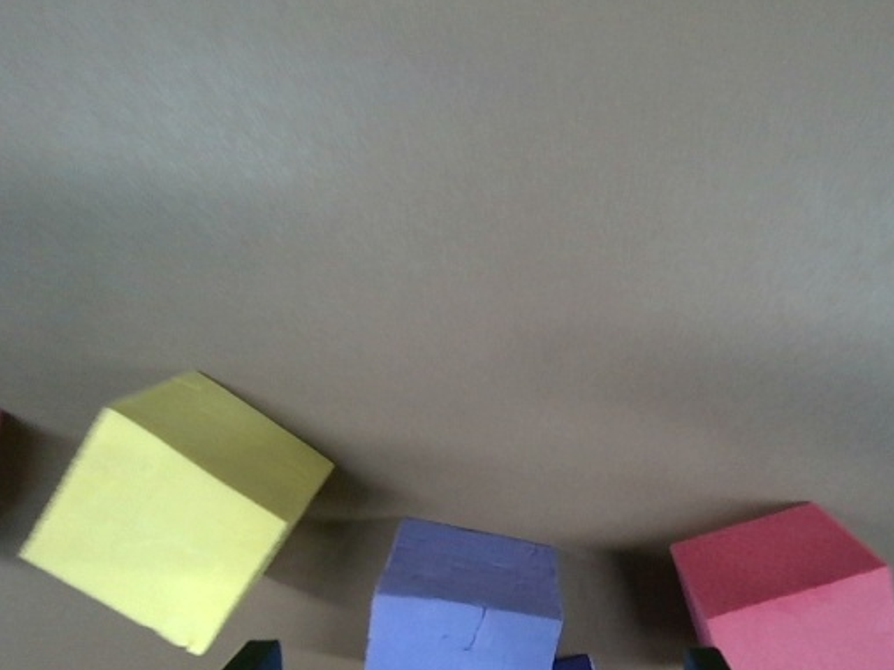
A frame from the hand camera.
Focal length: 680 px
For the yellow cube located at (173, 509), the width is 6.6 centimetres.
Relative to the camera, the yellow cube located at (173, 509) sits at a depth of 21.0 centimetres.
